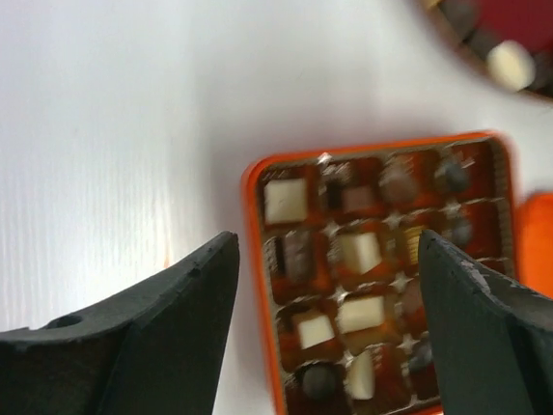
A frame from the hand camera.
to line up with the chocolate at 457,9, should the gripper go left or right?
right
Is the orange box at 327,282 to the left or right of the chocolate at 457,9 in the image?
left
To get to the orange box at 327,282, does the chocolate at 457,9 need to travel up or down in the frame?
down
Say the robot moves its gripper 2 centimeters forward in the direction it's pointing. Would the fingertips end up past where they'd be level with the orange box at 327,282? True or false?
false
